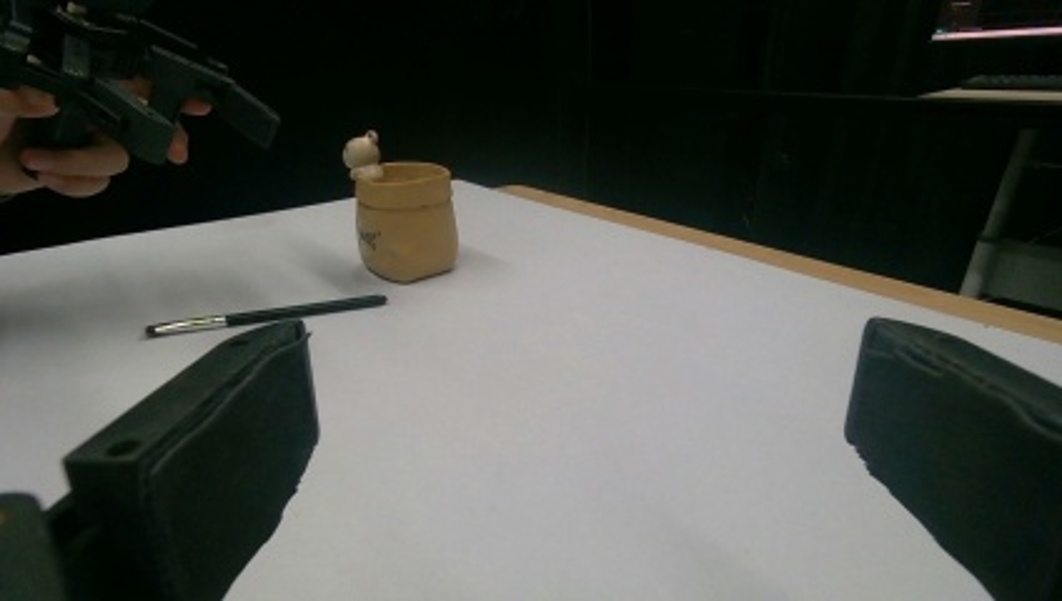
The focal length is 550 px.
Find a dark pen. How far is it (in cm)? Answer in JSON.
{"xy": [211, 321], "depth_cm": 34.5}
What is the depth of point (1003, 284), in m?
1.391
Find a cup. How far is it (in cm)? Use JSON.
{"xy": [407, 219], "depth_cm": 39.2}
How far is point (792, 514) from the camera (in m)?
0.199
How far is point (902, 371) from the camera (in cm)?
7.9
